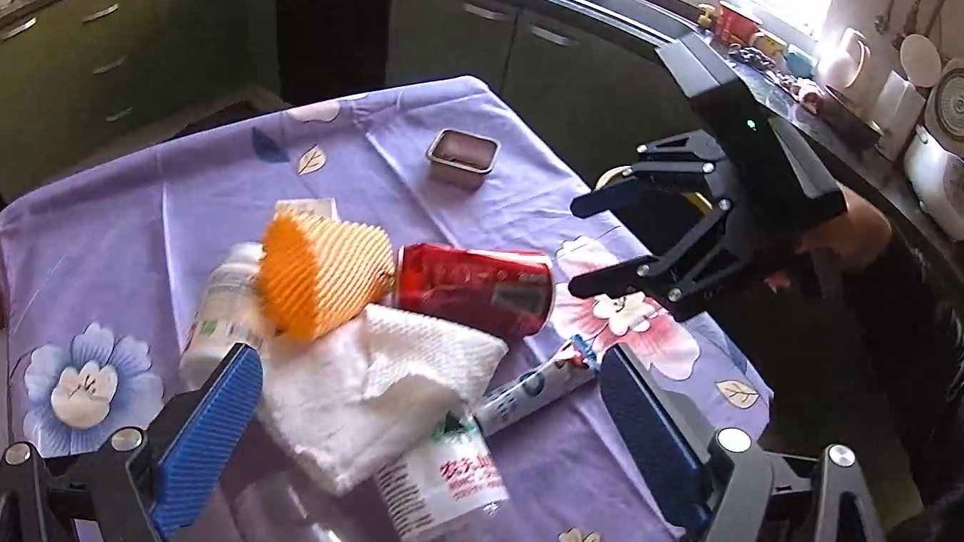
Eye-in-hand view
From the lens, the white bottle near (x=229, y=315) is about 20.4 centimetres away.
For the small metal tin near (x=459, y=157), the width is 7.0 centimetres.
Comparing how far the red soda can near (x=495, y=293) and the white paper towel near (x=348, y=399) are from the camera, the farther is the red soda can.
